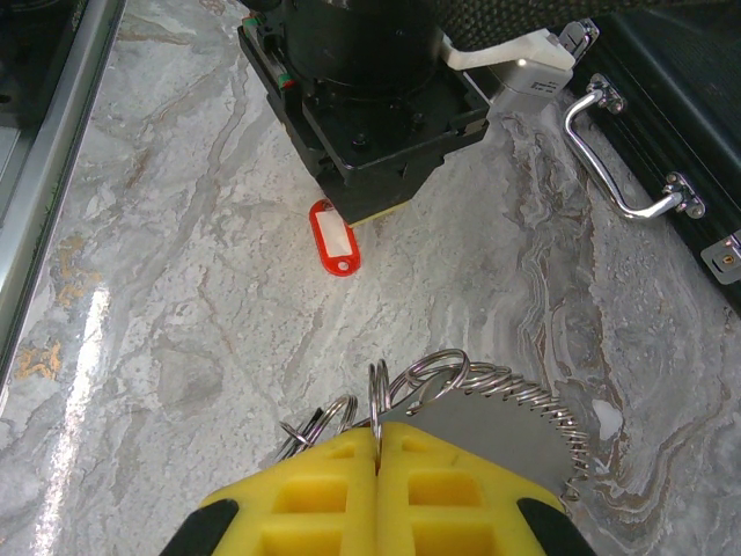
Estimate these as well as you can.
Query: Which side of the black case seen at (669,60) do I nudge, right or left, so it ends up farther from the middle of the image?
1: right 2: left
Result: 2: left
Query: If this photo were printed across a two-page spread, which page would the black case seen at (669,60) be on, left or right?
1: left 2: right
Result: 2: right
